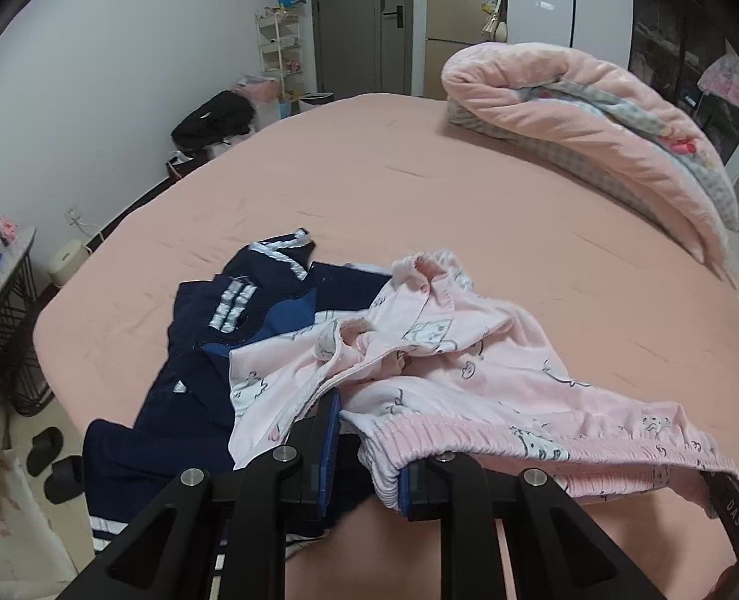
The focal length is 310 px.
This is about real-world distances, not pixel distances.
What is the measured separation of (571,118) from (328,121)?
580 millimetres

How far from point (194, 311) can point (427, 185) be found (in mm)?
385

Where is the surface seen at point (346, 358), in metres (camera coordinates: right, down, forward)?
(-0.009, 0.023, 0.118)

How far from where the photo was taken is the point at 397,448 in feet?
0.25

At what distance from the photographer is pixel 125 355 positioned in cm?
23.8

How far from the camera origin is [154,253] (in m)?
0.34

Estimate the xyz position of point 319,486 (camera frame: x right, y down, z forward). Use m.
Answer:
(-0.012, 0.044, 0.062)

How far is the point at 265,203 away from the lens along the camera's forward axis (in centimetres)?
41.4

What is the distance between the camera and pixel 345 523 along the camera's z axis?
0.17 meters

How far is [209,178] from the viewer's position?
48.5 cm

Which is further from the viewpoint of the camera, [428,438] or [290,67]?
[290,67]

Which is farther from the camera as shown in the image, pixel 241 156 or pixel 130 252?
pixel 241 156

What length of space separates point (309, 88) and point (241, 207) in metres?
1.71

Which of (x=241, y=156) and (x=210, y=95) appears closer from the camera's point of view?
(x=241, y=156)

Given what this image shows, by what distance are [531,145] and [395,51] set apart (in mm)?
1410

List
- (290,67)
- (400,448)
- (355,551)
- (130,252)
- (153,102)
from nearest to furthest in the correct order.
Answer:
1. (400,448)
2. (355,551)
3. (130,252)
4. (153,102)
5. (290,67)

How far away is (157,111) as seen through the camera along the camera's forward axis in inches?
43.57

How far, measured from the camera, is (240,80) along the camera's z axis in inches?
48.76

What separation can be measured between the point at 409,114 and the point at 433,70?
110.6 centimetres

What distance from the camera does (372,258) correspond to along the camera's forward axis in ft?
1.10

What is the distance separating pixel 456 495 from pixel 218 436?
172 millimetres

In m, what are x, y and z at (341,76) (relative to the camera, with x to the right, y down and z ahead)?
(-0.174, -1.475, 1.604)

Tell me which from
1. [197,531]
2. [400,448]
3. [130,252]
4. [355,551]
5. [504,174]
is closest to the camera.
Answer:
[197,531]
